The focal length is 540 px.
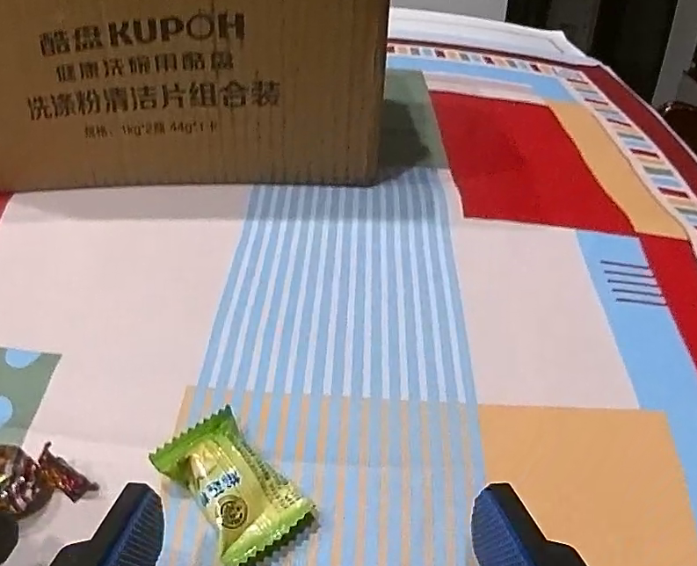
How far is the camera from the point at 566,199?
0.956ft

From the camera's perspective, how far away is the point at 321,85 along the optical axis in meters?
0.24

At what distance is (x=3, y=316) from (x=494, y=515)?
0.21m

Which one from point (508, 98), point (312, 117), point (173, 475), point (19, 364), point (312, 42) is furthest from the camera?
point (508, 98)

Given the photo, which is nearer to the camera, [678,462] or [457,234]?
[678,462]

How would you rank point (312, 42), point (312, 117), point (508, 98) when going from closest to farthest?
point (312, 42), point (312, 117), point (508, 98)

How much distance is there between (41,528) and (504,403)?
0.16 meters

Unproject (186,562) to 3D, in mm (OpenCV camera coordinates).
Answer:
(-46, 79, 136)

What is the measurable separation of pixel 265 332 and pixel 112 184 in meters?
0.14

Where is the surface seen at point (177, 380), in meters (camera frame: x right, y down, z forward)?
(-0.061, 0.035, 0.186)

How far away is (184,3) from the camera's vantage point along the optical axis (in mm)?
211

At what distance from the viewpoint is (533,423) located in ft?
0.59

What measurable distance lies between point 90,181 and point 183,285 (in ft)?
0.34

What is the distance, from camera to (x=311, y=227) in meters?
0.26

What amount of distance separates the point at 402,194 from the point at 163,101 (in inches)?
5.03

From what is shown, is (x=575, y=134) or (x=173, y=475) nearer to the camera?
(x=173, y=475)

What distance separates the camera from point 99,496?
0.15 meters

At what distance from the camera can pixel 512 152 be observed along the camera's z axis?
33.4 centimetres

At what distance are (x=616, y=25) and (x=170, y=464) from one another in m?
3.52

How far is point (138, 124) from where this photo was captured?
24.9cm

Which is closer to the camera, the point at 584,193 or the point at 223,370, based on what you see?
the point at 223,370

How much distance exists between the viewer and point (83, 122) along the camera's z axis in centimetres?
24.7

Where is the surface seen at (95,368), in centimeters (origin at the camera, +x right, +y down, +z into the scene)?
(-9.5, 3.1, 18.7)
